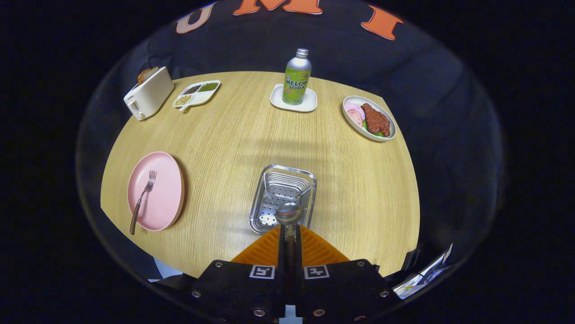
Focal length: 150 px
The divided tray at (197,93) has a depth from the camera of 36 cm.
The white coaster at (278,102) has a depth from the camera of 39 cm.
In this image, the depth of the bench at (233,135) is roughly 33 cm.
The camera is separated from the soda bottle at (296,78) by 29 cm.
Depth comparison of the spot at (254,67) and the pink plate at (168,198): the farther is the spot at (254,67).
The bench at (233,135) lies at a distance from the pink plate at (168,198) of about 23 cm.
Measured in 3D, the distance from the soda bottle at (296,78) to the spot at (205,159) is 30 cm.
